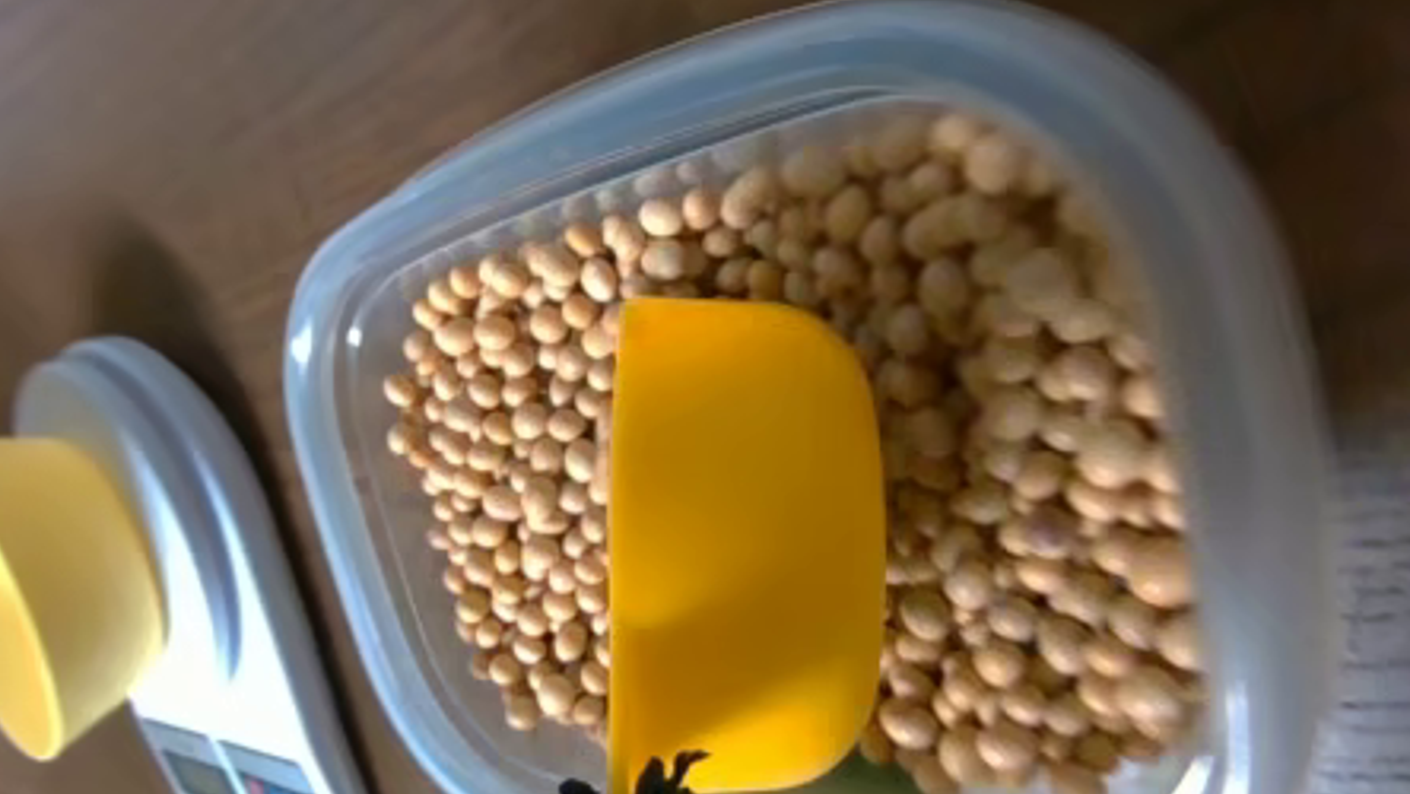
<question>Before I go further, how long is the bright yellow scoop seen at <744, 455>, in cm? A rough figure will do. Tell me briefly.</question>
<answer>I'd put the bright yellow scoop seen at <744, 455> at 6 cm.</answer>
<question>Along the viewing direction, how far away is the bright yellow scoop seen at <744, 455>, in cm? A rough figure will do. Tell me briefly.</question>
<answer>Roughly 11 cm.</answer>
